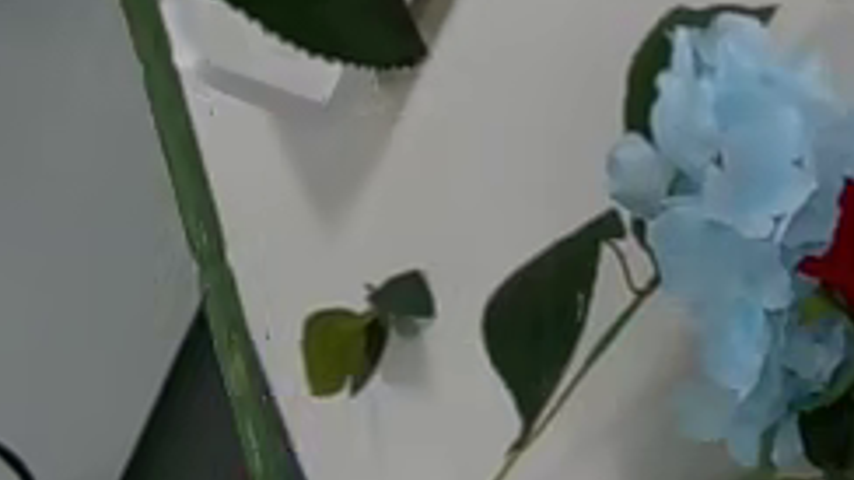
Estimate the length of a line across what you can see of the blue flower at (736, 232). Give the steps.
True span ≈ 14.2 cm
Opposite edges: (690, 433), (778, 51)
Span in the image = sqrt((778 - 690)^2 + (433 - 51)^2) = 392 px
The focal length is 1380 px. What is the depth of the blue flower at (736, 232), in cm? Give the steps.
Depth = focal length * true span / span in the image = 1380 * 14.2 / 392 = 50.0 cm
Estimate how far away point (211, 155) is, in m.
1.083
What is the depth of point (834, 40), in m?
0.535
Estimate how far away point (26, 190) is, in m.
2.738
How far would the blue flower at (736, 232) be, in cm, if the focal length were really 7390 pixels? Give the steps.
Depth = focal length * true span / span in the image = 7390 * 14.2 / 392 = 267.7 cm
